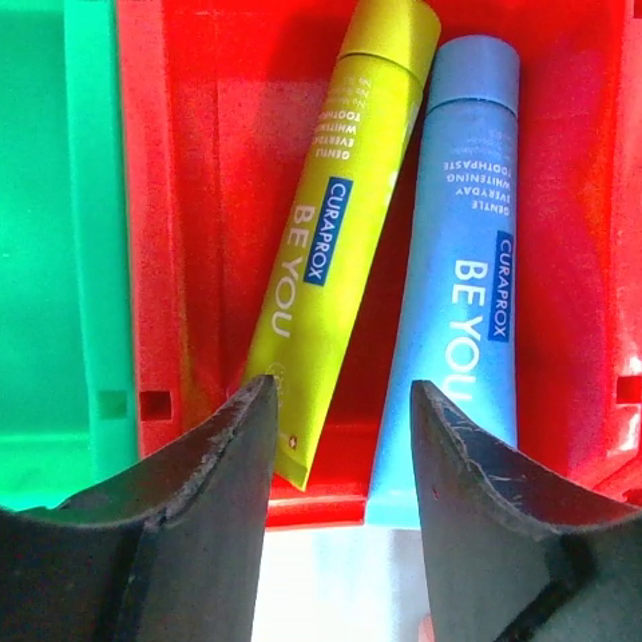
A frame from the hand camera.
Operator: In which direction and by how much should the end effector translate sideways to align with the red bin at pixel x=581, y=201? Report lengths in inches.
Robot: right by 2.4 in
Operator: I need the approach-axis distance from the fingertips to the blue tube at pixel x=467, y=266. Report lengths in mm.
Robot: approx. 39 mm
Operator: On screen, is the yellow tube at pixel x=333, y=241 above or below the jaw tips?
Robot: above
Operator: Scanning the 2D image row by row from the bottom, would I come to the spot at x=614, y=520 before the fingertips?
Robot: yes
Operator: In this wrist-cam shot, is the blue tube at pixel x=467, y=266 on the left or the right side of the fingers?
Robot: right
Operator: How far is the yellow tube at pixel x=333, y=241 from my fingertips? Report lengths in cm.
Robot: approx. 4.7 cm
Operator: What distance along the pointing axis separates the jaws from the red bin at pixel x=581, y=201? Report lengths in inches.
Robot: approx. 1.4 in
